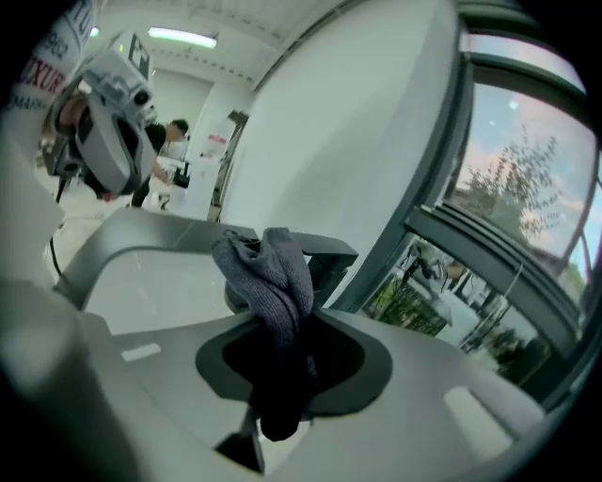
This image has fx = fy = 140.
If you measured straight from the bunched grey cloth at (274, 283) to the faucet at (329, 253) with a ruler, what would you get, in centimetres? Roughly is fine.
Around 8 cm
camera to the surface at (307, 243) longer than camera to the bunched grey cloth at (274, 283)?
Yes
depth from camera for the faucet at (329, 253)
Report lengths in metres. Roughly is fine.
Around 0.15 m
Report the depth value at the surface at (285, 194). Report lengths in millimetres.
Around 476 mm
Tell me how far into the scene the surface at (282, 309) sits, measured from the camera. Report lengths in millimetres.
Around 81 mm
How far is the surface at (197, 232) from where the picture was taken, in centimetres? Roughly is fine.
Around 38 cm
